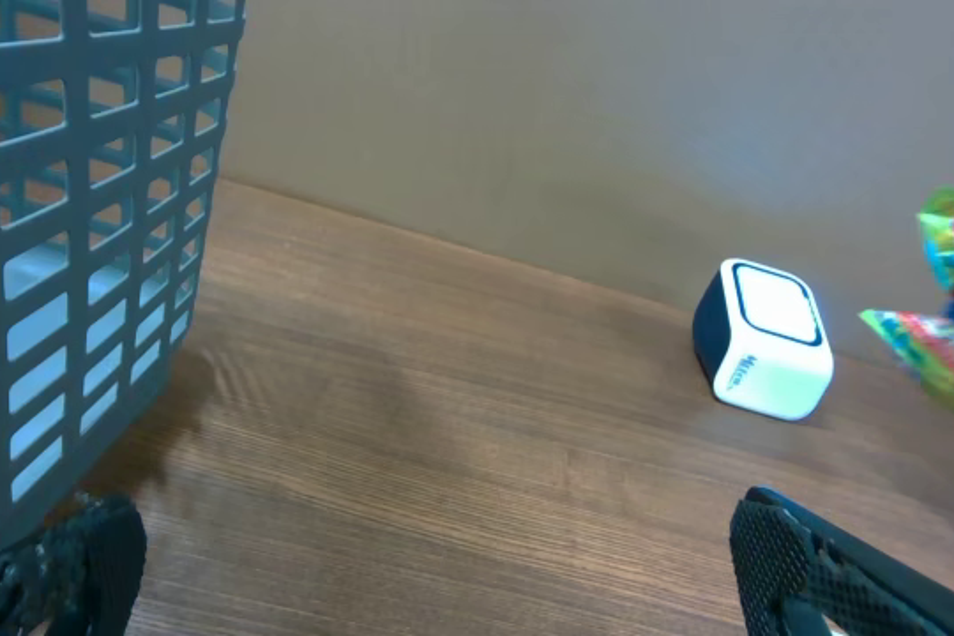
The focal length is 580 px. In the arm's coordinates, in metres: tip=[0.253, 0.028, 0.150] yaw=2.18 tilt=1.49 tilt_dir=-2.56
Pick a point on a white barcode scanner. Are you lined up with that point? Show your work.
White barcode scanner: at (764, 352)
Going straight down, the gripper lands: below the picture
Error right in the picture ≈ 0.293 m
Error up in the picture ≈ 0.312 m
Picture right, in the arm's axes = (cos(yaw), sin(yaw)) = (cos(2.18), sin(2.18)) = (-0.572, 0.820)
Picture up, in the arm's axes = (-sin(yaw), cos(yaw)) = (-0.820, -0.572)
Move = error right × picture right + error up × picture up = 0.293 × (-0.572, 0.820) + 0.312 × (-0.820, -0.572) = (-0.423, 0.062) m
Target = tip + move = (0.253, 0.028) + (-0.423, 0.062) = (-0.170, 0.090) m
Distance to move = √((-0.423)² + 0.062²) = 0.428 m
Lined up (within 0.02 m)? 0.428 ≥ 0.02, so no
